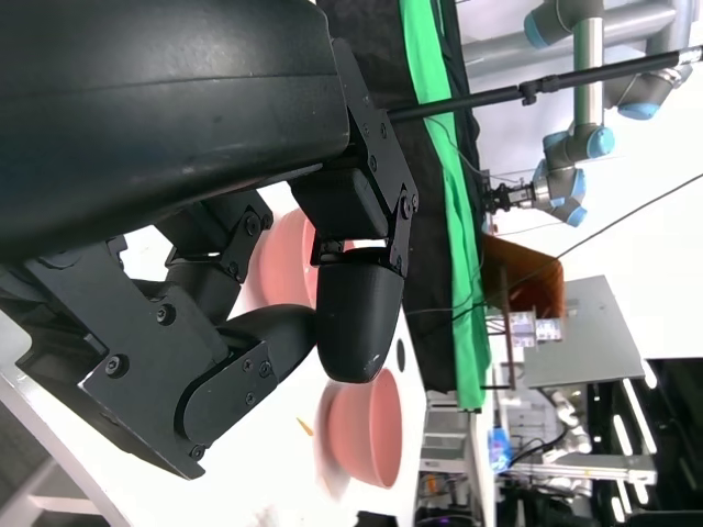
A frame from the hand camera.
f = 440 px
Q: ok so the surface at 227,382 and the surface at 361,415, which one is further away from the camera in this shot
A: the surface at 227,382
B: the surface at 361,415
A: B
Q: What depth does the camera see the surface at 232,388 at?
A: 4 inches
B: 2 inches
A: A
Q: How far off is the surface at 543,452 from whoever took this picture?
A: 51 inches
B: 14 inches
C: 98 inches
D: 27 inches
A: C
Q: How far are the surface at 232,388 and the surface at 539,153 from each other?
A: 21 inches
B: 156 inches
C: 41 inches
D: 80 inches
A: D
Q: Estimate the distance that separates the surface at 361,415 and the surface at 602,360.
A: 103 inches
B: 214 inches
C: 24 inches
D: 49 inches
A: D
